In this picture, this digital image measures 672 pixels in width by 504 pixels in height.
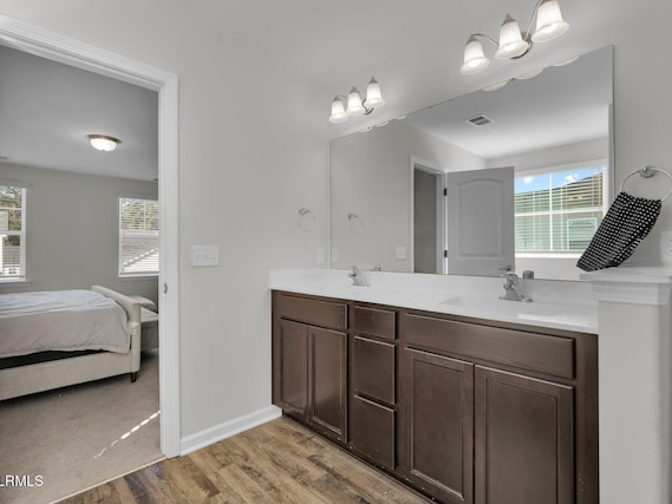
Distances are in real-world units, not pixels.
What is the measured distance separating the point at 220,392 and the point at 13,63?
261 centimetres

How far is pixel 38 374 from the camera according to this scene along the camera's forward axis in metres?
2.61

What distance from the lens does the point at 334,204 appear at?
2.73 m

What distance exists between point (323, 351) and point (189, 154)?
1388 millimetres

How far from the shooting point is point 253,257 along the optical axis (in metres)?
2.30

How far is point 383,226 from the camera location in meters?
2.43

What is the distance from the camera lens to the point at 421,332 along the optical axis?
5.15ft

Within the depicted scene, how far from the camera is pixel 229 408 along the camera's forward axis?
217 cm

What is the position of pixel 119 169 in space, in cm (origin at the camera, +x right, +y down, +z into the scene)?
(-334, -127, 525)

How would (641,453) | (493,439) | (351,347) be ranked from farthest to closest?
(351,347) → (493,439) → (641,453)

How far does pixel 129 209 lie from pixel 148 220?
1.12 ft

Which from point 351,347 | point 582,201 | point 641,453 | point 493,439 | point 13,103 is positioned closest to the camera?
point 641,453

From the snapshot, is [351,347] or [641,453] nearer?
[641,453]

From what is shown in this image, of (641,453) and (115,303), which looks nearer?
(641,453)

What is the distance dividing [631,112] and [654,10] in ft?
1.27

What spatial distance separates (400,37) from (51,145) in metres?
4.33

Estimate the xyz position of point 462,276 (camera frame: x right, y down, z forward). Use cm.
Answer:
(71, 14, 197)

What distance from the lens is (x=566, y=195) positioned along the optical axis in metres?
1.62

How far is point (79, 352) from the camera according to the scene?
2858mm

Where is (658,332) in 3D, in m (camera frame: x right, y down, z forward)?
(0.88, 0.22, 0.97)

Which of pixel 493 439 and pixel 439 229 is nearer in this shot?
pixel 493 439

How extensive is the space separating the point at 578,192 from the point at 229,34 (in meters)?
2.11

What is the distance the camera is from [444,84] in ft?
6.75
